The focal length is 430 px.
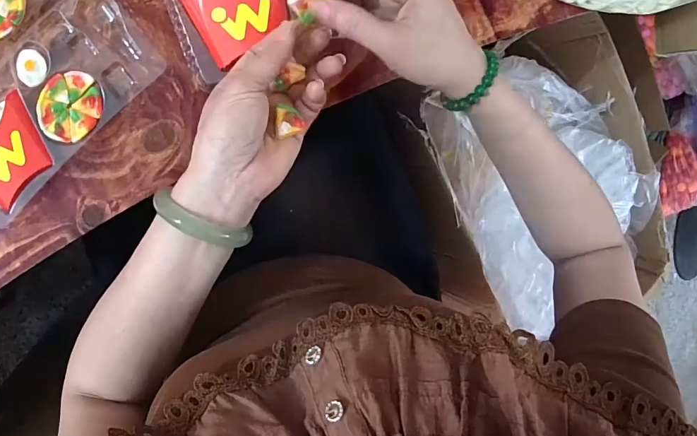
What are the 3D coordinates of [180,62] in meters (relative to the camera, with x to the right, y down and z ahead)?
(-0.133, -0.127, 0.315)

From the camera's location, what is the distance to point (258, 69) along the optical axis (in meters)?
0.26

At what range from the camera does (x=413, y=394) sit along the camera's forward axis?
8.13 inches

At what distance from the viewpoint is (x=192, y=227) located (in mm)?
267

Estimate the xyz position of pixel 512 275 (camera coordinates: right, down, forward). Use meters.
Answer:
(0.240, 0.080, 0.597)

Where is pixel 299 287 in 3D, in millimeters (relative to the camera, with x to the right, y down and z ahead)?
(-48, 68, 422)

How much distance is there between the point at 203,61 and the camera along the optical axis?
0.31 meters

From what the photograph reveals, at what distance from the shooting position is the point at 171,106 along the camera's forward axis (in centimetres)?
32.3

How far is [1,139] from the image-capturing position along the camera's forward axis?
10.01 inches

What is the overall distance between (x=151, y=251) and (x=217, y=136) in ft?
0.29

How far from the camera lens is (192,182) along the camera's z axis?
0.26 meters

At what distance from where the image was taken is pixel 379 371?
0.21m

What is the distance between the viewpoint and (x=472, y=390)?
0.686 ft
